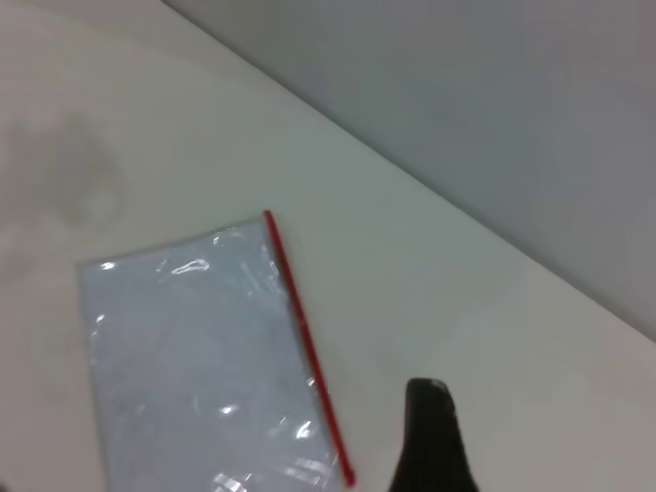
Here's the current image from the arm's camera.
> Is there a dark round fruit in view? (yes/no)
No.
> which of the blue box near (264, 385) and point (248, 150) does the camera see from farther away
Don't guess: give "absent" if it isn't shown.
absent
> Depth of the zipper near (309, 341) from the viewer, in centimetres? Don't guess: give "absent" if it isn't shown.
About 69.9 centimetres.
